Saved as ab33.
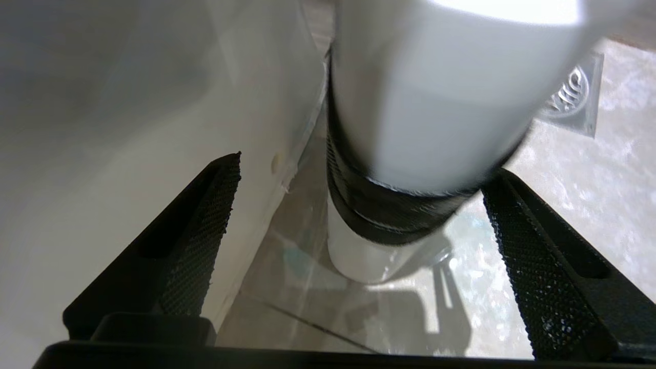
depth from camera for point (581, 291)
Roughly 2.8 inches from the viewpoint.
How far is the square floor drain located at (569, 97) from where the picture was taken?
Depth: 12.4 inches.
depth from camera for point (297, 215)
Close to 11.0 inches.
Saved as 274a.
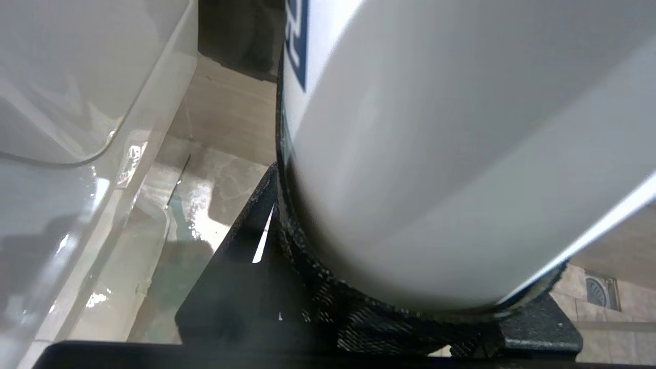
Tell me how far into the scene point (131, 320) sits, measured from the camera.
19.8 inches, roughly.
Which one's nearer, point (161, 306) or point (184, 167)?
The nearer one is point (161, 306).
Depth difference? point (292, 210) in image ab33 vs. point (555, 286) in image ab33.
8.1 inches.
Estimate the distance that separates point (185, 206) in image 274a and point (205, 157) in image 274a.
About 4.1 inches, straight-line.
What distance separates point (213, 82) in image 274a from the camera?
About 17.8 inches from the camera.
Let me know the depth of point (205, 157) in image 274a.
It's roughly 25.2 inches from the lens.
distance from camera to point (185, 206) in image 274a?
That's 23.5 inches.
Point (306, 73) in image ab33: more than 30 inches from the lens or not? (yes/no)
No
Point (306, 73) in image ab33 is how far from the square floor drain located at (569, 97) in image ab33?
approx 10.1 inches
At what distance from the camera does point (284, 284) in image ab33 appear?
9.9 inches from the camera.
